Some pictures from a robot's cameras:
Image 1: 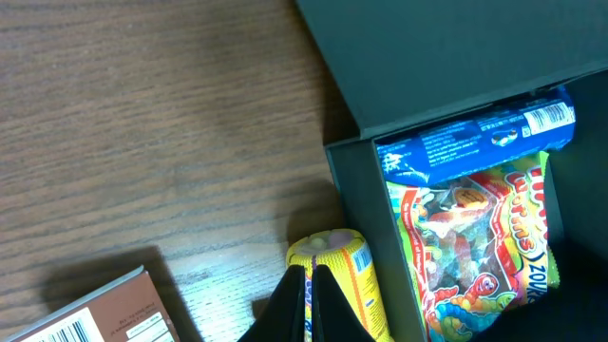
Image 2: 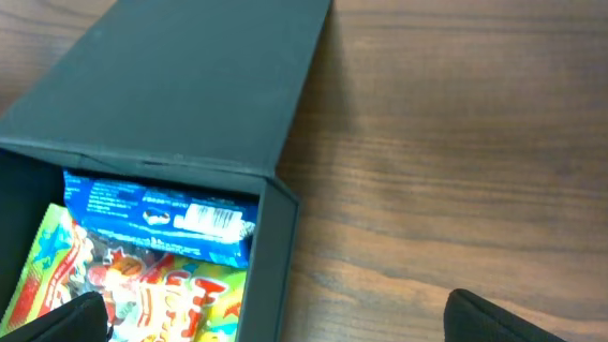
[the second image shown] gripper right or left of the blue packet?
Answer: right
